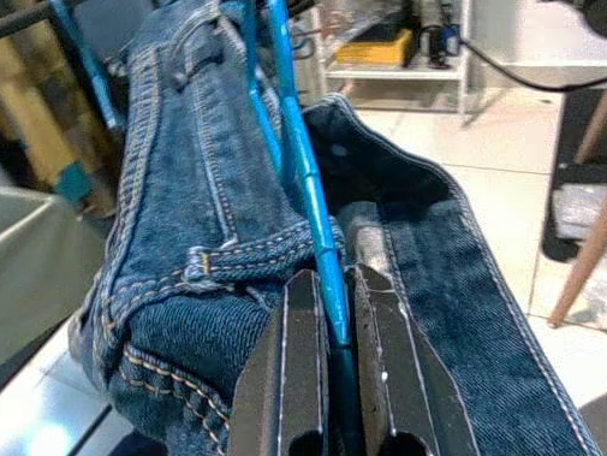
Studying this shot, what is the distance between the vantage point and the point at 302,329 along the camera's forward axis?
8.1 cm

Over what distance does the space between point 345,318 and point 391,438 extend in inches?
1.07

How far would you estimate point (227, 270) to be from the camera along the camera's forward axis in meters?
0.138

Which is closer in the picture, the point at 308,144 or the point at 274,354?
the point at 274,354

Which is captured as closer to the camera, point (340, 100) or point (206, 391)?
point (206, 391)

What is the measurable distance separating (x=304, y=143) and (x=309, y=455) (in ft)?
0.219

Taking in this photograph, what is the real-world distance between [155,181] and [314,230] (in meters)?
0.109

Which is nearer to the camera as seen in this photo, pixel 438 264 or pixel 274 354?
pixel 274 354

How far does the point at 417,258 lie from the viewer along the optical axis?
0.163 metres

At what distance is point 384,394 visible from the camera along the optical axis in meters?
0.070

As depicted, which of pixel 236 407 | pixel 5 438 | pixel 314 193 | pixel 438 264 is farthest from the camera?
pixel 5 438

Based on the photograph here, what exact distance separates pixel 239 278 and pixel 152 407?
0.041 m

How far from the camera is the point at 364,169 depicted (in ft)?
0.604

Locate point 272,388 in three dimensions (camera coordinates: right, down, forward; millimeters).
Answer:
(-5, 23, 72)

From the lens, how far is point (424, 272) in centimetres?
15.8

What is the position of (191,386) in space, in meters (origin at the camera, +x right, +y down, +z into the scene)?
(-0.027, 0.038, 0.118)

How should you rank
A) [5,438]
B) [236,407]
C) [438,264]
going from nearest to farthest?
1. [236,407]
2. [438,264]
3. [5,438]

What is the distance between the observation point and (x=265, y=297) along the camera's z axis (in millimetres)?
129

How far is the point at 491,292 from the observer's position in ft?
0.469

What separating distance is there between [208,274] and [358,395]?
0.067 metres

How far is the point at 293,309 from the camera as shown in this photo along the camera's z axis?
0.086 metres

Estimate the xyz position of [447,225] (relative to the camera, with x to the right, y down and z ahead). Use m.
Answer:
(0.048, -0.001, 0.164)
